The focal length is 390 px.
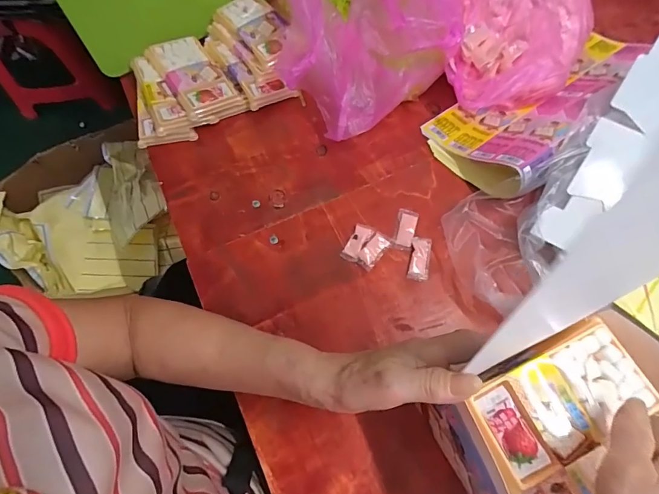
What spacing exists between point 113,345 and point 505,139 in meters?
0.51

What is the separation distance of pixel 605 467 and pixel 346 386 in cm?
16.3

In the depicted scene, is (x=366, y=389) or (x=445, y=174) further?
(x=445, y=174)

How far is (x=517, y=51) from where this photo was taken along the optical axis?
0.57 meters

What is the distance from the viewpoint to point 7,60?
123.4 cm

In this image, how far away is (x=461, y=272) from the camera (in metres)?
0.48

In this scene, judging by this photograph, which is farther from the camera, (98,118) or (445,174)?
(98,118)

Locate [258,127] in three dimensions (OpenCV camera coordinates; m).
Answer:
(-0.103, -0.174, 0.572)

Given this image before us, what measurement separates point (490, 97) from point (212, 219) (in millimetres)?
397

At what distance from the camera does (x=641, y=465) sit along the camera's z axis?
0.23m

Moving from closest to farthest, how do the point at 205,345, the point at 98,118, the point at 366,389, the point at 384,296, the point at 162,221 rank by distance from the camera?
the point at 366,389
the point at 205,345
the point at 384,296
the point at 162,221
the point at 98,118

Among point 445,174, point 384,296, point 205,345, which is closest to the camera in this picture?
point 205,345

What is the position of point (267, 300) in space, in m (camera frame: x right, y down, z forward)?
(-0.074, 0.064, 0.468)

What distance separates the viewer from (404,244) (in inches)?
19.32

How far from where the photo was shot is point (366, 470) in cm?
39.9

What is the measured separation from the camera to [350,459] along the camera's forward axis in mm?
403

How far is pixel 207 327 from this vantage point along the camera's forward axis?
1.126 ft

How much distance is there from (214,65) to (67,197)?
69.3 centimetres

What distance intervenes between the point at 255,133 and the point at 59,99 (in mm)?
1234

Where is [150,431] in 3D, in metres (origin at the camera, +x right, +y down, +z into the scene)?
(-0.121, 0.126, 0.268)

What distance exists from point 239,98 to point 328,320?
0.34m

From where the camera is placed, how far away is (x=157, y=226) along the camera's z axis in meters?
1.00

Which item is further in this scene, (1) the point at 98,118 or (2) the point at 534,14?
(1) the point at 98,118
